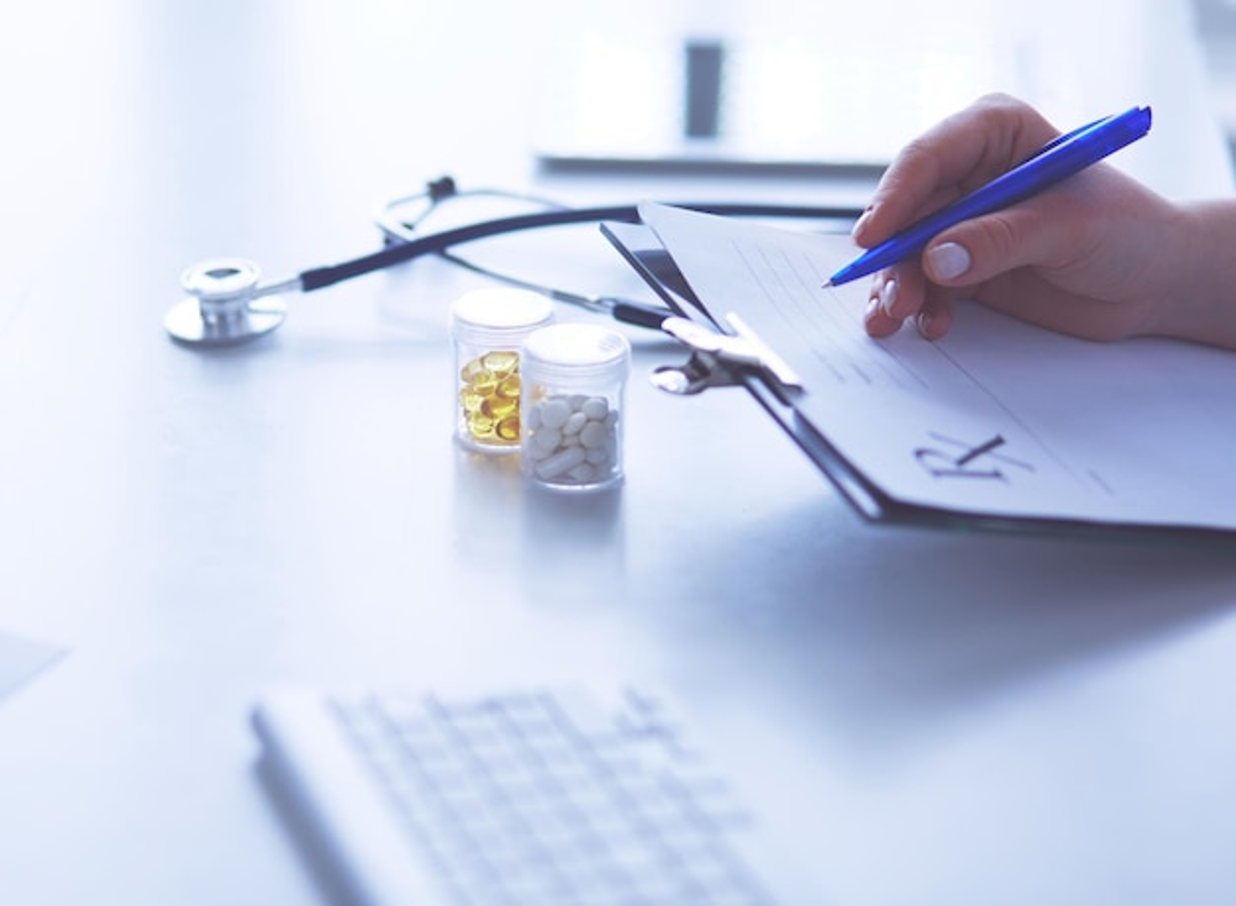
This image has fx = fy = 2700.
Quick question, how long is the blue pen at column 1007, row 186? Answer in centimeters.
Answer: 13.7 centimeters.
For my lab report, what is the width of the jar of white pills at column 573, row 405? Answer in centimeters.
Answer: 3.5 centimeters.
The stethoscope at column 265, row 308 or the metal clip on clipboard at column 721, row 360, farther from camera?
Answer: The stethoscope.
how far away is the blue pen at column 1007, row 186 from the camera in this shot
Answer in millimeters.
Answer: 1004 millimeters.
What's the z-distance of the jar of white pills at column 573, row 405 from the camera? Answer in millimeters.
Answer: 942 millimeters.
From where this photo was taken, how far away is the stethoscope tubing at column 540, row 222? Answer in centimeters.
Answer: 112.6 centimeters.
